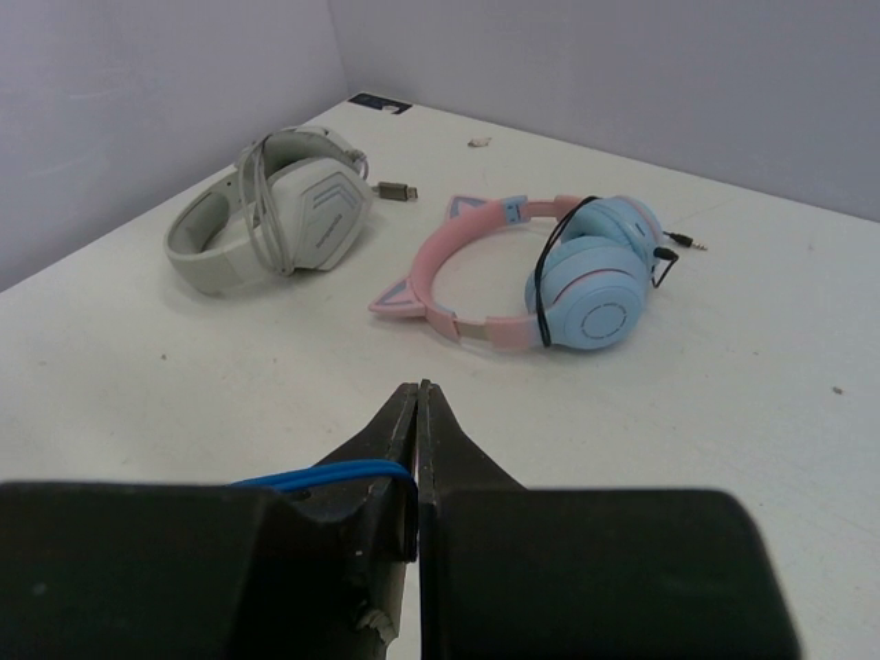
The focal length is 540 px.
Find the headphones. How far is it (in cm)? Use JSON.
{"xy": [300, 195], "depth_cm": 47.0}
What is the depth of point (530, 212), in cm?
51.4
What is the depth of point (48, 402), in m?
0.453
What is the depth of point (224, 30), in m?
0.669
